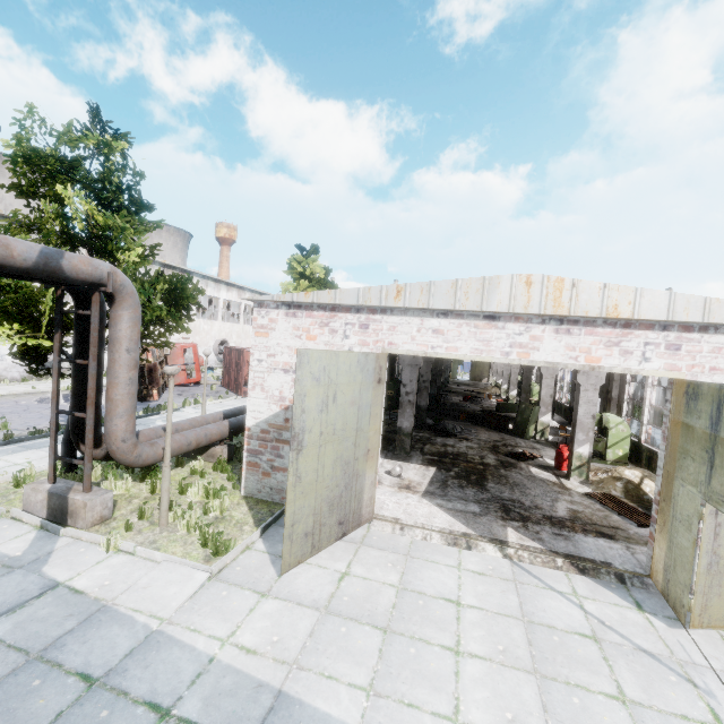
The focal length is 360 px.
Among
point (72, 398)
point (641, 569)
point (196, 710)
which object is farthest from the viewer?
point (72, 398)

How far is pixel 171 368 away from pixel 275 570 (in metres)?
4.47

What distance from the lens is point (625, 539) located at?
8.45 metres

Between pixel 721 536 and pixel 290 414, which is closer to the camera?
pixel 721 536

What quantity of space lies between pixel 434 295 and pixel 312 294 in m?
2.80

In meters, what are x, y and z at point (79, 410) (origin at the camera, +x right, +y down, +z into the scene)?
(-6.32, 1.08, 8.11)

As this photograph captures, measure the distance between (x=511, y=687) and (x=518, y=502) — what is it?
605 cm

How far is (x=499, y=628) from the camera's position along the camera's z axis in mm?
5492

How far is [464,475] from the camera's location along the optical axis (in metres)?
11.9

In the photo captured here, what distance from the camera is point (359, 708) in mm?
4105

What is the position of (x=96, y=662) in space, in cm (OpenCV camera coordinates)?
(-323, 366, 441)

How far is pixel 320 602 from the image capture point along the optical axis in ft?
18.8

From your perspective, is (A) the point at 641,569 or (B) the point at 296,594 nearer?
(B) the point at 296,594

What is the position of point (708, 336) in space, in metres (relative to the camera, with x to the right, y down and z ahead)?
(6.34, -0.47, 6.62)

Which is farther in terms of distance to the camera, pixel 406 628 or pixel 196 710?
pixel 406 628

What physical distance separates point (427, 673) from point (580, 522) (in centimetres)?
654

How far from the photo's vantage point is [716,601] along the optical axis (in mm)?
5602

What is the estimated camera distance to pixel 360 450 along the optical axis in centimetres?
768

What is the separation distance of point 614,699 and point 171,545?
7216 millimetres

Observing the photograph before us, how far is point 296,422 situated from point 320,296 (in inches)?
135

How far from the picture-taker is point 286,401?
29.3 feet

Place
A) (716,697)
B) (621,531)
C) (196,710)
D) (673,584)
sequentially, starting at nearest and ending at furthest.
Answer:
1. (196,710)
2. (716,697)
3. (673,584)
4. (621,531)

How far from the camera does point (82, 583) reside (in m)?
5.73
